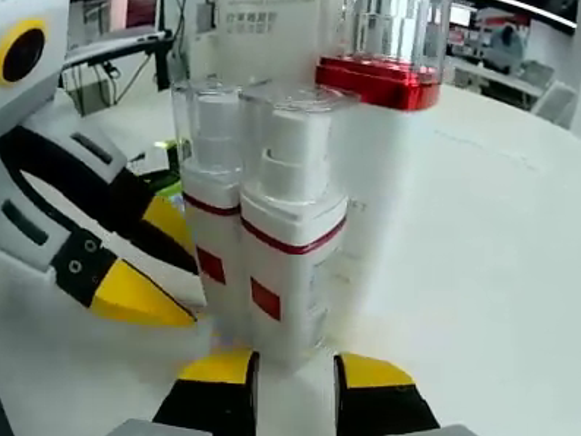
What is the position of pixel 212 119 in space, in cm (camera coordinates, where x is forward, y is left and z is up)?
(8.3, 2.2, 2.8)

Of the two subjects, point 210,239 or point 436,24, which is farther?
point 210,239

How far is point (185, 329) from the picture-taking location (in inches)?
6.14

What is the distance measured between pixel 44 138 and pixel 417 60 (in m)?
0.158

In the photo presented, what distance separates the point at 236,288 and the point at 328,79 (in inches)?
3.25

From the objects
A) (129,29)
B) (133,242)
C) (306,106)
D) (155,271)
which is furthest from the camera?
(129,29)

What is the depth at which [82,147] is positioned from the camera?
12.5 centimetres

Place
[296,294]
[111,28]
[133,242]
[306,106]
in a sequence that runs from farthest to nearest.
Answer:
[111,28], [133,242], [296,294], [306,106]

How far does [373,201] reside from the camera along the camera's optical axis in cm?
9.4

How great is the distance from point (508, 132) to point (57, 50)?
27.04 inches

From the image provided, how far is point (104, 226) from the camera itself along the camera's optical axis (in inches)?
5.50

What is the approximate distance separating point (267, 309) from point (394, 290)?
0.106m

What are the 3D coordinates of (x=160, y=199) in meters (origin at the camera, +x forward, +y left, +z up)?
(0.146, 0.065, 0.009)

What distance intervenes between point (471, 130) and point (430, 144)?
6.15 inches

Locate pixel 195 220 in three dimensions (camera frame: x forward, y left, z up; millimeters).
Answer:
(104, 33, -1)

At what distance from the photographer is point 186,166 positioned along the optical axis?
0.093 meters

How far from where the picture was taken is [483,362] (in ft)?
0.447

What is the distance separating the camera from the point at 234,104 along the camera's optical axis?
0.081 meters

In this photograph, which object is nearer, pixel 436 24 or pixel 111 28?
pixel 436 24

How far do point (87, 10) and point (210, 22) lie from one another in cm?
231.2

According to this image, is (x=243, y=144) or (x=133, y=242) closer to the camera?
(x=243, y=144)

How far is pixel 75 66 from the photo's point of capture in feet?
1.465

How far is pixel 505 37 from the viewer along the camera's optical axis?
2.904 metres
